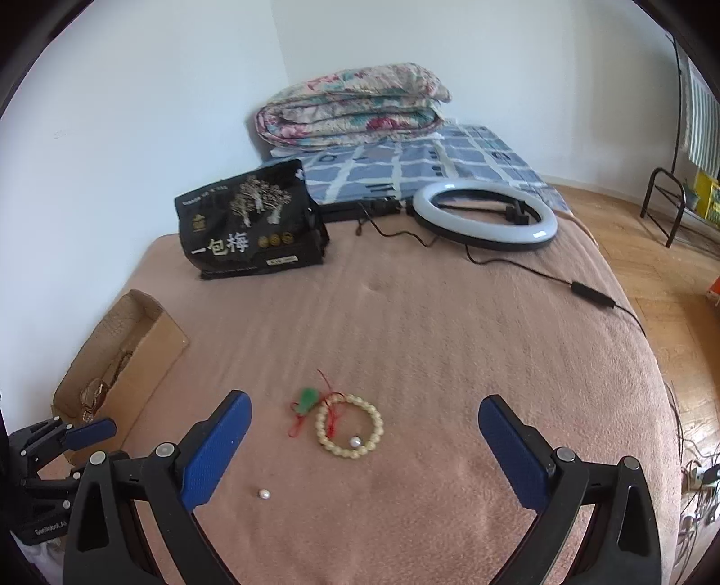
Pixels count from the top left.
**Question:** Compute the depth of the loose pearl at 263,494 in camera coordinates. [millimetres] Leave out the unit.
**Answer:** 186

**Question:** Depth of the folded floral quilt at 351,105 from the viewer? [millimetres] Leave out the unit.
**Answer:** 817

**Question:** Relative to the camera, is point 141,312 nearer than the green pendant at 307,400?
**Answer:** No.

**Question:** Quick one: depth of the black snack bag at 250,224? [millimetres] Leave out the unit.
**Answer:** 366

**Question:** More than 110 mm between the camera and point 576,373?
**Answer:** Yes.

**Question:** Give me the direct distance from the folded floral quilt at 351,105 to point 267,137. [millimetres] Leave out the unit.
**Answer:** 357

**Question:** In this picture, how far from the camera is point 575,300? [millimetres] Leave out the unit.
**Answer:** 273

